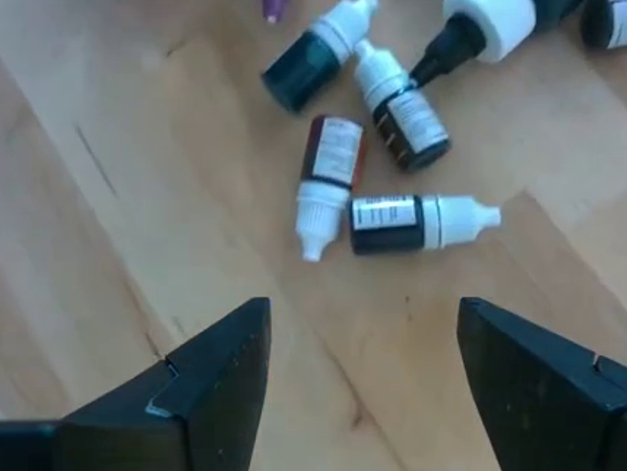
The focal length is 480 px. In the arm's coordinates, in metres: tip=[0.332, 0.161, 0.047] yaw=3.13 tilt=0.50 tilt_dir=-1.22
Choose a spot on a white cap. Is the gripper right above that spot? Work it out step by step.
White cap: at (323, 198)
Spot straight below the gripper: (392, 316)
Offset right in the image: about -0.020 m
Offset up in the image: about 0.039 m
Image right, in the arm's axes = (cos(yaw), sin(yaw)) = (cos(3.13), sin(3.13)) = (-1.000, 0.012)
Image up, in the arm's axes = (-sin(yaw), cos(yaw)) = (-0.012, -1.000)
Move = offset right * image right + offset up * image up = -0.020 * (-1.000, 0.012) + 0.039 * (-0.012, -1.000) = (0.020, -0.039) m
New position = tip + move = (0.332, 0.161) + (0.020, -0.039) = (0.352, 0.122) m
Distance to move = sqrt(0.020^2 + (-0.039)^2) = 0.044 m
Lined up (within 0.02 m)? 0.044 >= 0.02, so no
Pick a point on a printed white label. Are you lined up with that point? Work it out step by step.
Printed white label: at (339, 141)
Spot straight below the gripper: (392, 316)
Offset right in the image: about -0.016 m
Offset up in the image: about 0.057 m
Image right, in the arm's axes = (cos(yaw), sin(yaw)) = (cos(3.13), sin(3.13)) = (-1.000, 0.012)
Image up, in the arm's axes = (-sin(yaw), cos(yaw)) = (-0.012, -1.000)
Move = offset right * image right + offset up * image up = -0.016 * (-1.000, 0.012) + 0.057 * (-0.012, -1.000) = (0.015, -0.057) m
New position = tip + move = (0.332, 0.161) + (0.015, -0.057) = (0.347, 0.104) m
Distance to move = sqrt(0.015^2 + (-0.057)^2) = 0.059 m
Lined up (within 0.02 m)? 0.059 >= 0.02, so no
